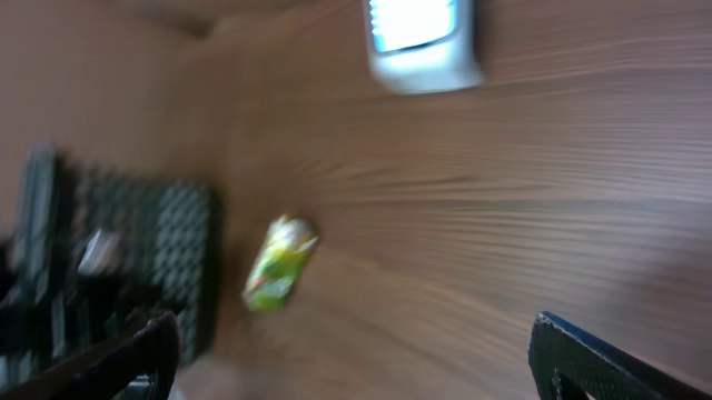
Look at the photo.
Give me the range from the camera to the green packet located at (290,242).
493 mm.
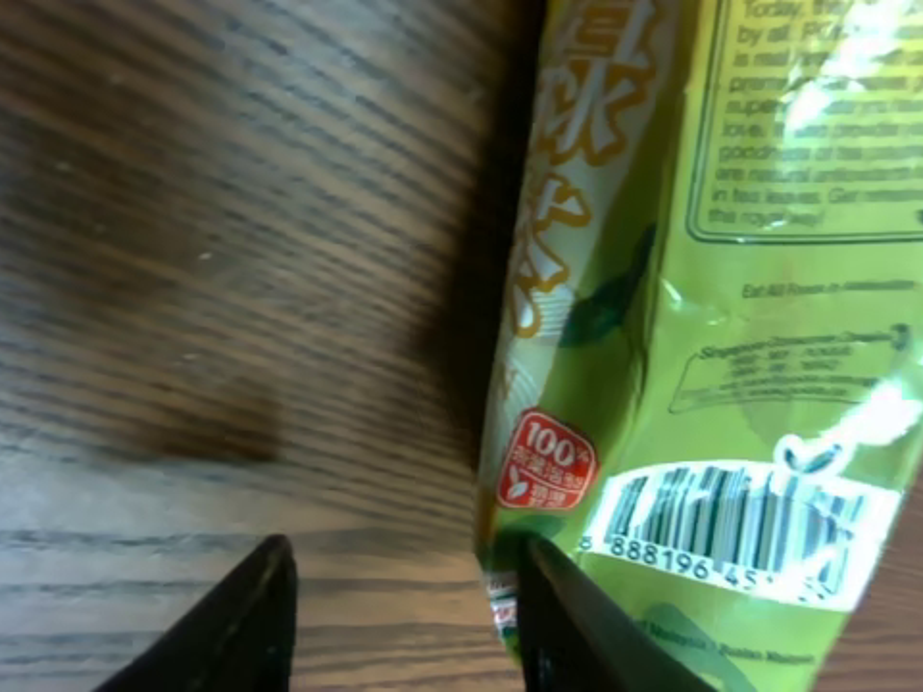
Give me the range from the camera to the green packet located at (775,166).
83 mm.
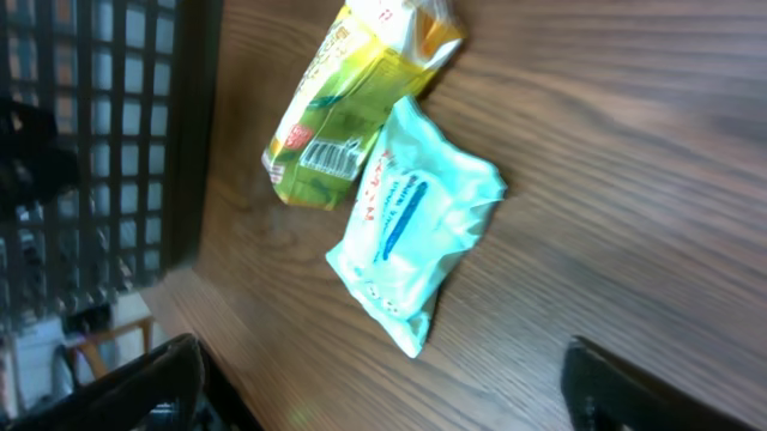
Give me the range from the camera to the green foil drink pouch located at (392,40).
180 mm.
